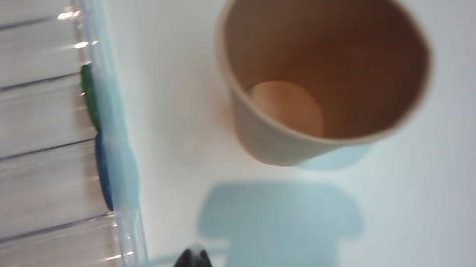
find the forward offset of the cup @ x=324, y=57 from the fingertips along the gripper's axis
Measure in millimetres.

108 millimetres from the fingertips.

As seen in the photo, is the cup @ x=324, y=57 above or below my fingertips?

The cup @ x=324, y=57 appears above the fingertips in the photo.

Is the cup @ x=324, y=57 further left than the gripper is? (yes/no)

no

